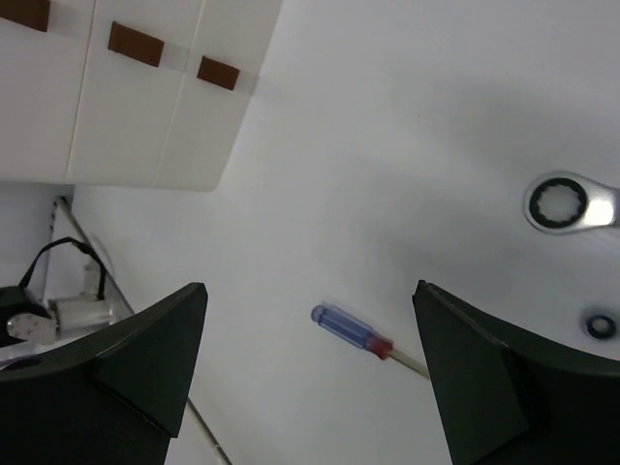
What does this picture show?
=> A gripper's two dark fingers are over a white surface with a screwdriver, part of a wrench and a small black ring on it.
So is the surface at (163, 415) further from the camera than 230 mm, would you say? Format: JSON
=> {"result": false}
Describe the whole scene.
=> Two dark gripper fingers reach in from the bottom of a dim view of a white surface. A screwdriver with a blue and red handle lies between them, with the ring end of a silver wrench and a small black ring to the right. At the upper left is a pale panel with brown rectangular patches, and below it are a thin rod and some dark and metallic equipment.
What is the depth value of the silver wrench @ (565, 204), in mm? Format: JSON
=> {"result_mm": 210}
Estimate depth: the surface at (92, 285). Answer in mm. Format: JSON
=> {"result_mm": 646}
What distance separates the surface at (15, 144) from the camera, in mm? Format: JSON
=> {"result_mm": 276}
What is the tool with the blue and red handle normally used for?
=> Turning screws.
